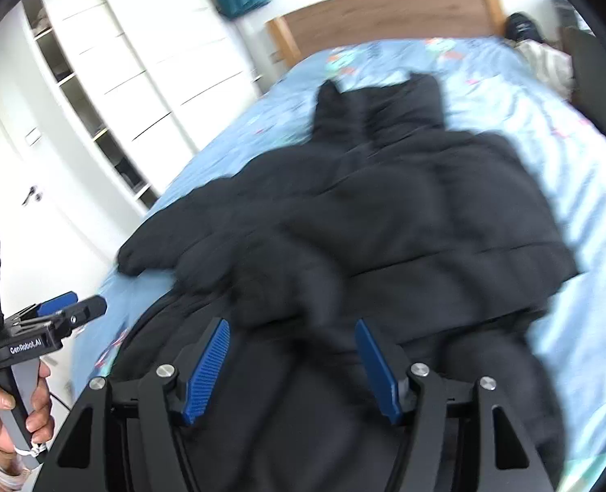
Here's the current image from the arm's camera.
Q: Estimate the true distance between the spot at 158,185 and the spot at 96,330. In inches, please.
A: about 33.8 in
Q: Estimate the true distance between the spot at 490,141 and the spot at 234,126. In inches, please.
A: about 40.6 in
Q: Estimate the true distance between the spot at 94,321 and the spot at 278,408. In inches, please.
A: about 23.2 in
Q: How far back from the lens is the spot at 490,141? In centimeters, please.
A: about 21.1 cm
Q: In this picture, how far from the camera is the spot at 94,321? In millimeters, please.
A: about 439 mm
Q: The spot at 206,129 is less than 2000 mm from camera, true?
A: yes
